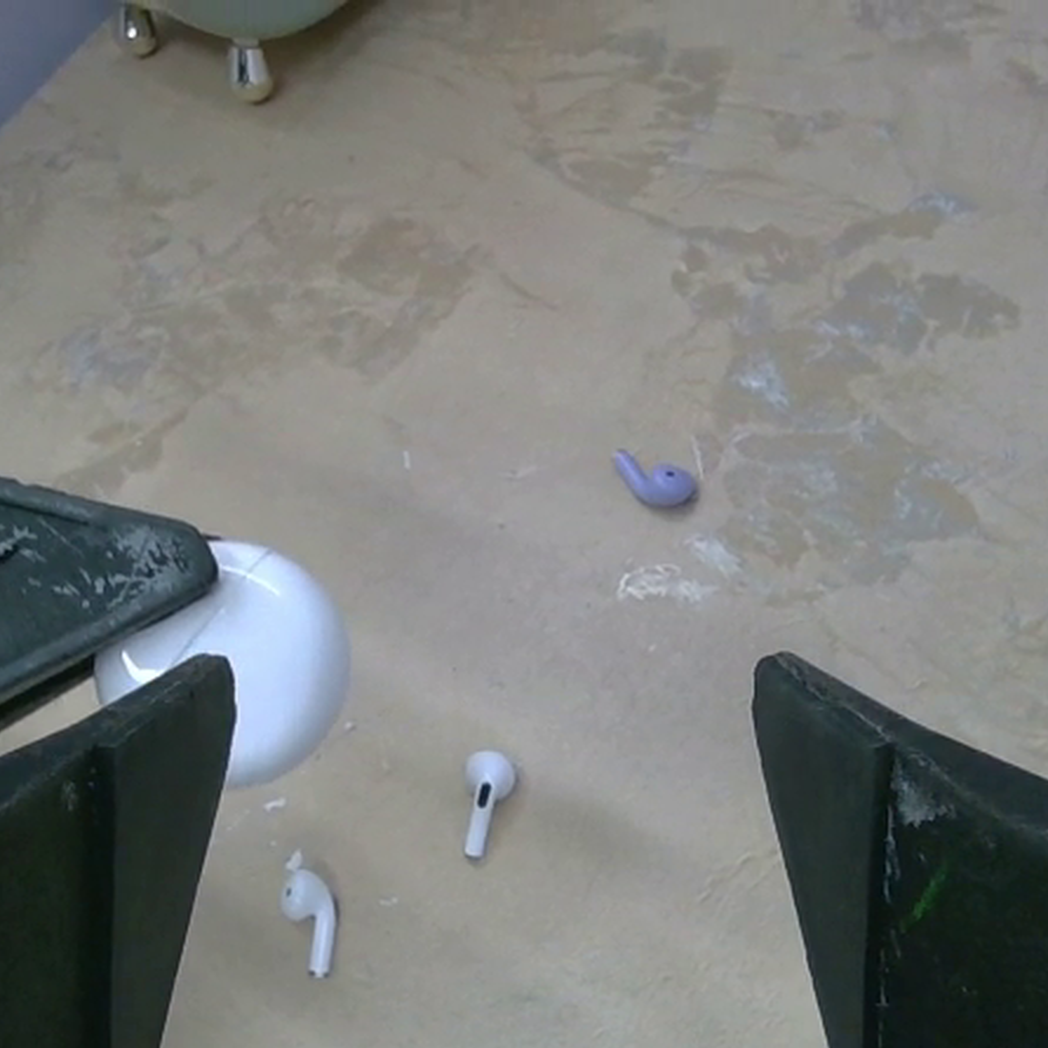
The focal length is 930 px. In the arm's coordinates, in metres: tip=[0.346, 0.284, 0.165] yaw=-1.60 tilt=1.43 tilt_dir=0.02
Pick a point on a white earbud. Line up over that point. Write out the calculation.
White earbud: pixel (492, 774)
Where the gripper would land: (643, 872)
Error right in the picture ~ -0.043 m
Error up in the picture ~ 0.030 m
Picture right, in the arm's axes = (cos(yaw), sin(yaw)) = (cos(-1.60), sin(-1.60)) = (-0.029, -1.000)
Picture up, in the arm's axes = (-sin(yaw), cos(yaw)) = (1.000, -0.029)
Move = error right * picture right + error up * picture up = -0.043 * (-0.029, -1.000) + 0.030 * (1.000, -0.029) = (0.031, 0.042) m
Goal = tip + move = (0.346, 0.284) + (0.031, 0.042) = (0.377, 0.326) m
Length of the move = sqrt(0.031**2 + 0.042**2) = 0.052 m
Lined up before the move (within 0.02 m)? 0.052 >= 0.02, so no
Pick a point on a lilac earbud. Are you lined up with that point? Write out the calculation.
Lilac earbud: pixel (668, 487)
Where the gripper would land: (643, 872)
Error right in the picture ~ 0.020 m
Error up in the picture ~ 0.126 m
Picture right, in the arm's axes = (cos(yaw), sin(yaw)) = (cos(-1.60), sin(-1.60)) = (-0.029, -1.000)
Picture up, in the arm's axes = (-sin(yaw), cos(yaw)) = (1.000, -0.029)
Move = error right * picture right + error up * picture up = 0.020 * (-0.029, -1.000) + 0.126 * (1.000, -0.029) = (0.125, -0.024) m
Goal = tip + move = (0.346, 0.284) + (0.125, -0.024) = (0.471, 0.260) m
Length of the move = sqrt(0.125**2 + (-0.024)**2) = 0.127 m
Lined up (within 0.02 m)? 0.127 >= 0.02, so no
